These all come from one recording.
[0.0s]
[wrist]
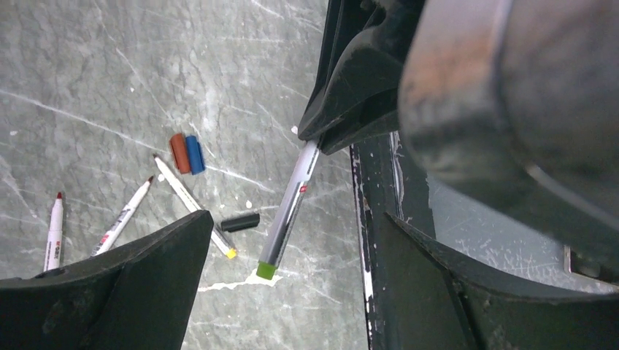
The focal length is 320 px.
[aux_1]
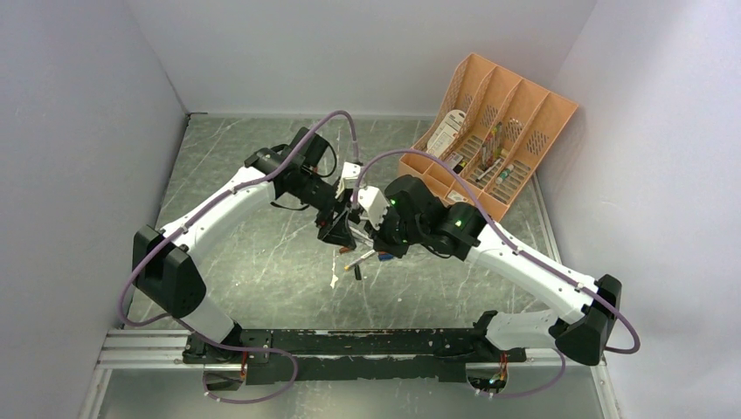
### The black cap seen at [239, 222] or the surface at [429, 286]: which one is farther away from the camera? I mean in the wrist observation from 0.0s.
The black cap seen at [239, 222]

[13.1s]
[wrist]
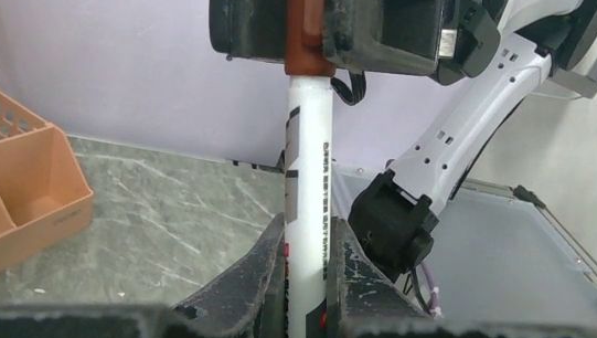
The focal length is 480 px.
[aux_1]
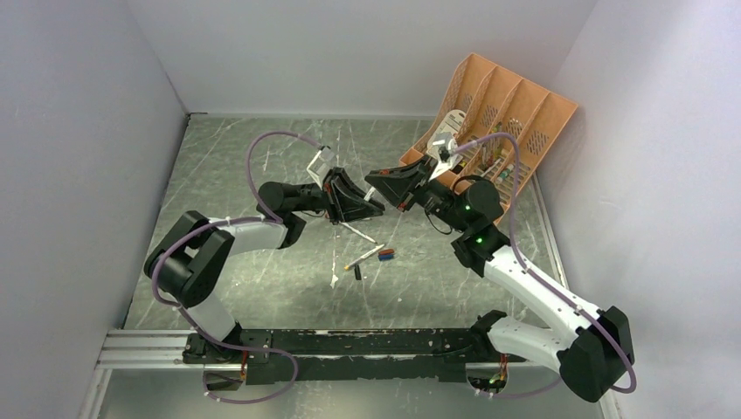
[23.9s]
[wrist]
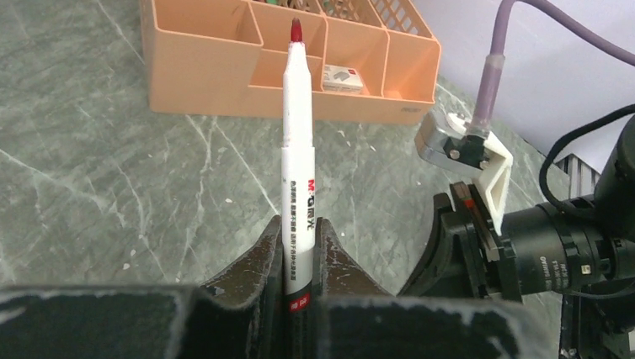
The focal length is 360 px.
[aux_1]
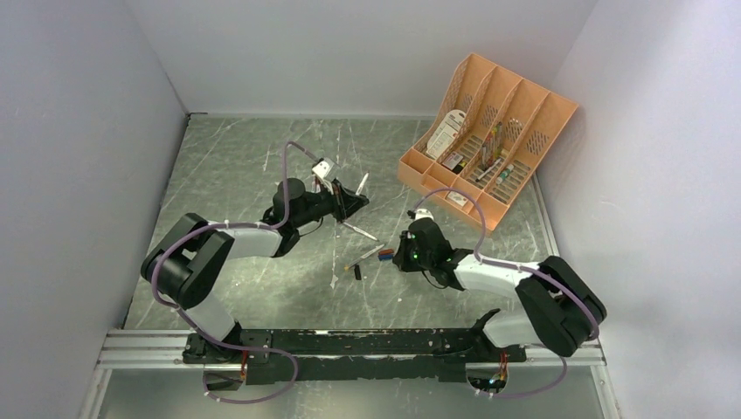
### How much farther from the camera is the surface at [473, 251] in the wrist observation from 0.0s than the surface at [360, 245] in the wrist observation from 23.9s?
11.6 cm

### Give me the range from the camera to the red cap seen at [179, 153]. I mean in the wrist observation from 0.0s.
32.5 cm

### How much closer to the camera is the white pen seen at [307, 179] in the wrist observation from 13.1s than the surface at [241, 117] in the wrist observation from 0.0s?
26.5 cm

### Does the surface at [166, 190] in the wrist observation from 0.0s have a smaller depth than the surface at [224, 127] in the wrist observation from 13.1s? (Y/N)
Y

